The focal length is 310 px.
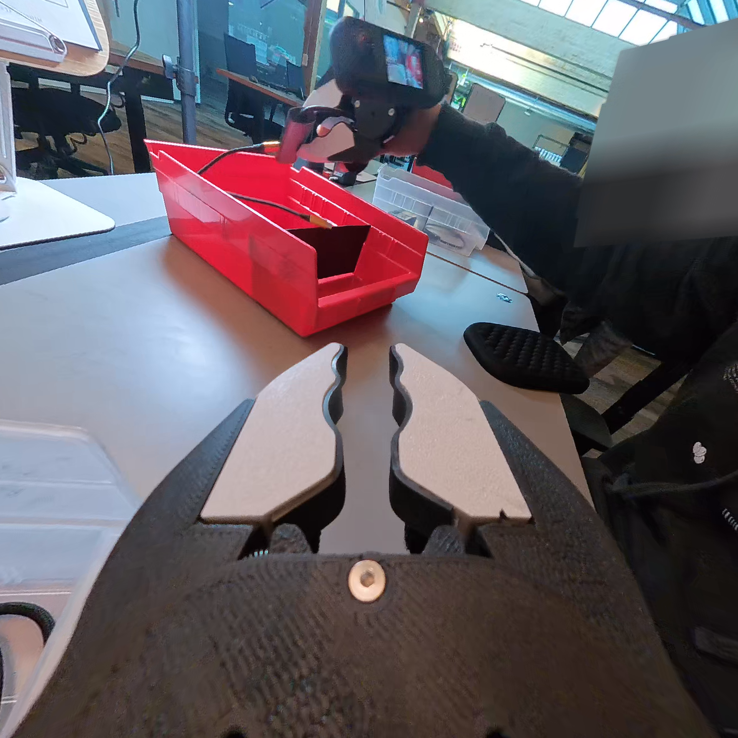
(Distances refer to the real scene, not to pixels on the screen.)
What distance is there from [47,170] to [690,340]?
2792 millimetres

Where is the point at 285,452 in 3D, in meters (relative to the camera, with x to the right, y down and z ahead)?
(-0.021, 0.021, 0.077)

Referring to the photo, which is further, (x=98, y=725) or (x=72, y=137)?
(x=72, y=137)

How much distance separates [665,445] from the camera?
11.51 inches

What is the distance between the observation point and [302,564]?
0.05 m

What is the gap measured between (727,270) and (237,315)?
0.50m

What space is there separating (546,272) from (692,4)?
6684 mm

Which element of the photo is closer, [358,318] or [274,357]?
[274,357]

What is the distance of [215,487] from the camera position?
0.225 feet

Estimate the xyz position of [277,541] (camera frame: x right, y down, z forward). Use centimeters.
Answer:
(-1.7, 3.2, 5.8)

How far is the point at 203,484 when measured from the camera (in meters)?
0.07

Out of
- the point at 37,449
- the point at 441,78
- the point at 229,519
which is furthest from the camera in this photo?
the point at 441,78

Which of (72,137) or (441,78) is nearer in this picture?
(441,78)

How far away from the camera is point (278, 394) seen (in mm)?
96

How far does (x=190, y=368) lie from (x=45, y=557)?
5.72 inches

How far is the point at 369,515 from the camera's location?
217 millimetres

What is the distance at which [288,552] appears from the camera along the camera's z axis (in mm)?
57

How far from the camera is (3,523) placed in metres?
0.12

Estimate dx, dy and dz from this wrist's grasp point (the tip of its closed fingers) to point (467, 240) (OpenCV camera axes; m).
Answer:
(0.237, -0.301, 0.599)

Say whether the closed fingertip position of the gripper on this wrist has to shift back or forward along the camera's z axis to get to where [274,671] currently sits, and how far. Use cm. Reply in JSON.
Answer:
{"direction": "back", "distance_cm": 10.3}

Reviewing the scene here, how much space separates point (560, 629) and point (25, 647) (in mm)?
205

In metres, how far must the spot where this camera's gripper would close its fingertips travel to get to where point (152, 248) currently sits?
0.38

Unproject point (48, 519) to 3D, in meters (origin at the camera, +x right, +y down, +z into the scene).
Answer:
(-0.124, 0.058, 0.120)

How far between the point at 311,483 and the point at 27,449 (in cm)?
10.2

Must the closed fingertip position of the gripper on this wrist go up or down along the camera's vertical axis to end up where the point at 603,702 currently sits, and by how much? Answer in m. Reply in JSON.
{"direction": "down", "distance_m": 0.051}

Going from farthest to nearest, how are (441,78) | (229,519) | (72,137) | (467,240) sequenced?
(72,137), (467,240), (441,78), (229,519)

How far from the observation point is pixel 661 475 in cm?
28.2
